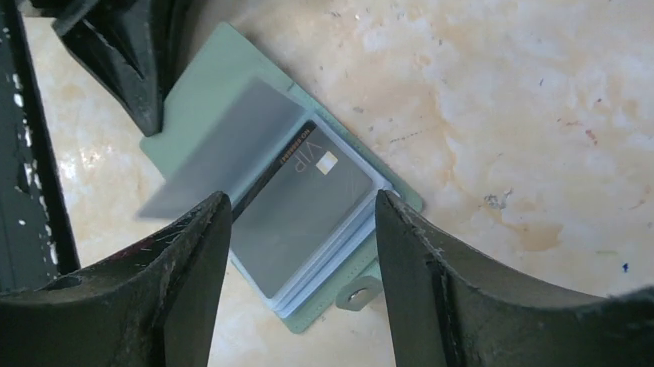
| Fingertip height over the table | 97 mm |
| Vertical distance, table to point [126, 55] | 33 mm |
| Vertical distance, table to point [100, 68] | 32 mm |
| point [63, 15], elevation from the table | 56 mm |
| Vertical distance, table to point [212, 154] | 38 mm |
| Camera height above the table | 238 mm |
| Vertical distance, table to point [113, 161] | 0 mm |
